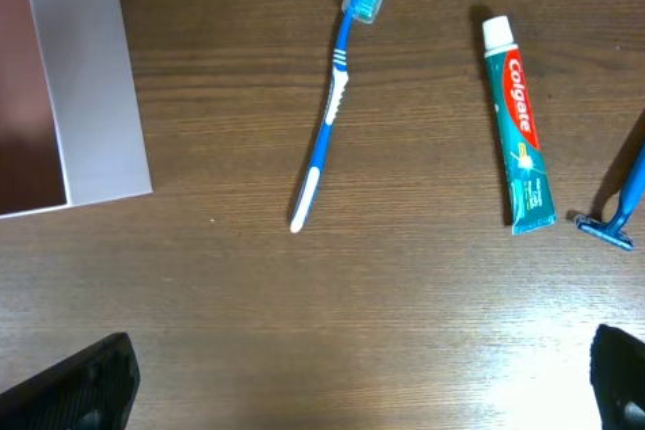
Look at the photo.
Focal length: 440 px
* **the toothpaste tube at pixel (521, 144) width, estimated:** 1 inch
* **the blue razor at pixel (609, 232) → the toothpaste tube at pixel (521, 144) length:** 4 inches
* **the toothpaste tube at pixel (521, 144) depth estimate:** 12 inches
